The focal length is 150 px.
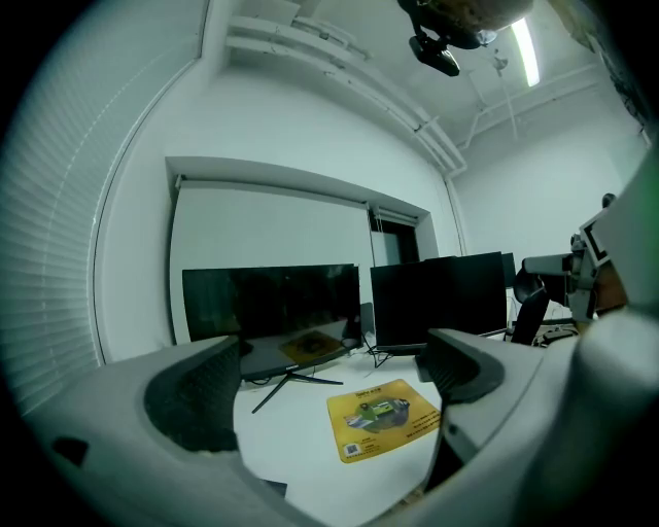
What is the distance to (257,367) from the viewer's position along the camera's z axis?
0.415 meters

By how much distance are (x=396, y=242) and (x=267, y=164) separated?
1628 millimetres

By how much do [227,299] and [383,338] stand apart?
21.35 inches

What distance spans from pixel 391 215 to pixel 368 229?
40.8cm

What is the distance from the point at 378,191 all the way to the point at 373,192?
0.133ft

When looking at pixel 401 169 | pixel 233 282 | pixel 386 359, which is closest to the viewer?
pixel 233 282

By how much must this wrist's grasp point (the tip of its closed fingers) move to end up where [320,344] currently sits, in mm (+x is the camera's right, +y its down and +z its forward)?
(-48, 251, 418)

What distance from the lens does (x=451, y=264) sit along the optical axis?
1.558 feet

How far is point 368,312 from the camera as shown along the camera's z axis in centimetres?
80.8

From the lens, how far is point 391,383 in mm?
451

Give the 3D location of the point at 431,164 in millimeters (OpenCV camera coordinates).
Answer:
(1564, -1523, 1943)

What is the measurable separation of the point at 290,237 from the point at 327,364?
2.230ft

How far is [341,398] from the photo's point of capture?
0.411 m

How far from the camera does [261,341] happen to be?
0.428 metres

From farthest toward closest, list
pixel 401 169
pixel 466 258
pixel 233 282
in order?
1. pixel 401 169
2. pixel 466 258
3. pixel 233 282

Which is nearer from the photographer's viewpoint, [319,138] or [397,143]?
[319,138]

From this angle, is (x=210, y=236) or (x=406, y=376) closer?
(x=406, y=376)

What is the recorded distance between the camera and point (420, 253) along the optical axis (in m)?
1.595

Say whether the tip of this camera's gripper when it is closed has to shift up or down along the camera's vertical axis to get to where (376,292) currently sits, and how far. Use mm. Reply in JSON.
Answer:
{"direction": "down", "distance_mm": 63}

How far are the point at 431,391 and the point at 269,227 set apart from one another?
988 millimetres

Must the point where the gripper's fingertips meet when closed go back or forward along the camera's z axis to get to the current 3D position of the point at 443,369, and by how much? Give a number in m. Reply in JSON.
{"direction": "back", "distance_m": 0.028}

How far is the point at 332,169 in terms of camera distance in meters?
0.873

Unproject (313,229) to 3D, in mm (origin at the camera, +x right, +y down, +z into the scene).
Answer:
(-110, -197, 924)

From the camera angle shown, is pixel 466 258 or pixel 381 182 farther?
pixel 381 182

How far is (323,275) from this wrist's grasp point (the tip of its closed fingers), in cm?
43.8

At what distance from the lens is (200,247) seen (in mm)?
604

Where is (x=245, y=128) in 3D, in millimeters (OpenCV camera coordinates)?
(-473, -734, 630)
